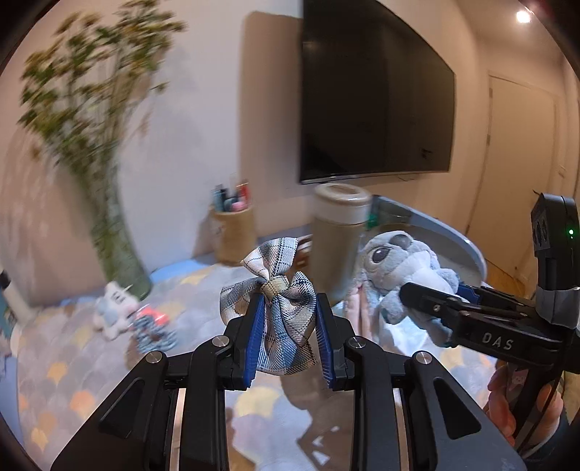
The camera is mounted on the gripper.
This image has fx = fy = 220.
### I'm curious how wide the pen holder is. [inches] A rough figure will do.
3

### The plaid fabric bow near (290, 301) to the small white plush near (117, 304), how far in inches? A rough figure will do.
13

### So which is further, the small white plush near (117, 304) or the plaid fabric bow?
small white plush

